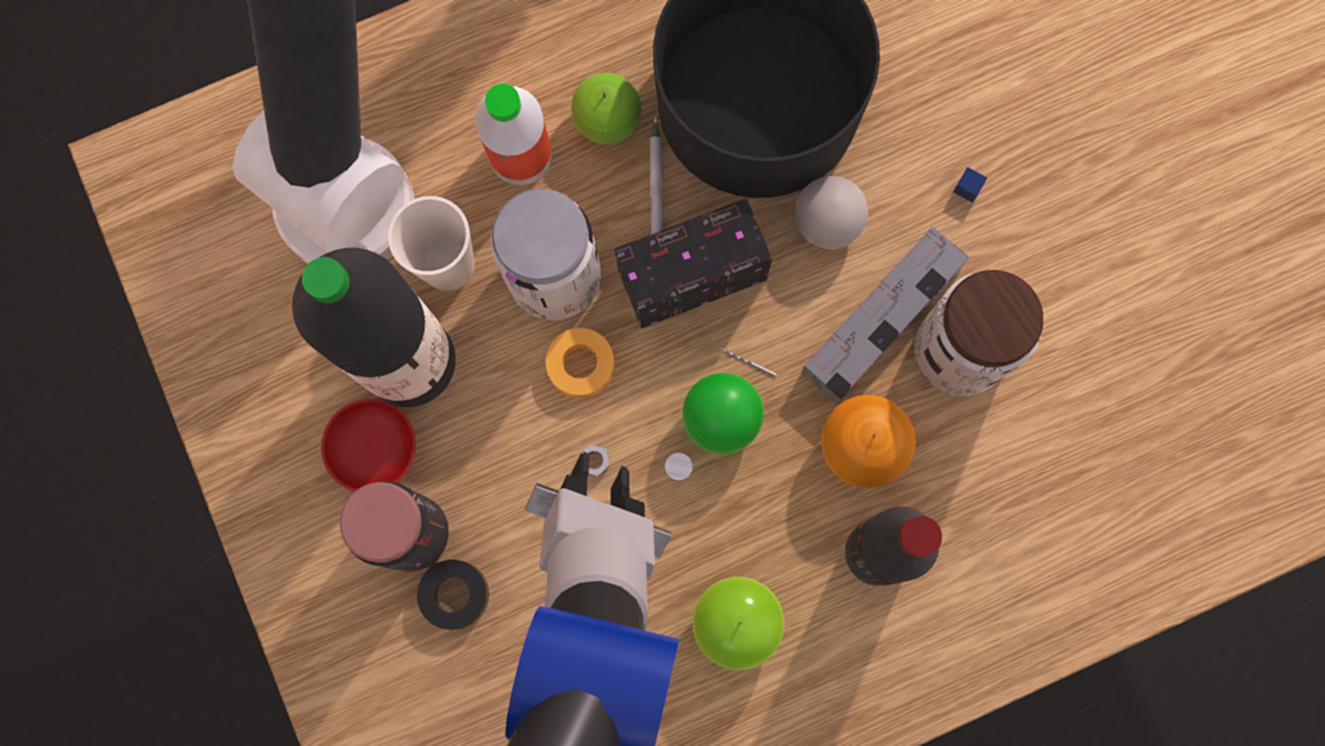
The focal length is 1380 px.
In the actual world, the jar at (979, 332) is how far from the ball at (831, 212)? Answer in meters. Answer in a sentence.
The jar at (979, 332) and the ball at (831, 212) sit about 0.19 metres from each other.
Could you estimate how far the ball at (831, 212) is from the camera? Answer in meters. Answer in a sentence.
The photo places the ball at (831, 212) at a depth of 1.23 metres.
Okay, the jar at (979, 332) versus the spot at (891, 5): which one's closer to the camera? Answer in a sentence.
Out of the jar at (979, 332) and the spot at (891, 5), closest to the camera is the jar at (979, 332).
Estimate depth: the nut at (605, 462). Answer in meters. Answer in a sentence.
Seen from the camera, the nut at (605, 462) lies at a depth of 1.25 metres.
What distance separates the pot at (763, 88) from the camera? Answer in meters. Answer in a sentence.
The distance from the camera to the pot at (763, 88) is 1.32 metres.
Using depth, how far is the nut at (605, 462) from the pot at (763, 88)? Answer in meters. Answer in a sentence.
The vector from the nut at (605, 462) to the pot at (763, 88) has a length of 0.39 metres.
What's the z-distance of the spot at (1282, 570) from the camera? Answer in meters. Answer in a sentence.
The camera sees the spot at (1282, 570) at a depth of 1.24 metres.
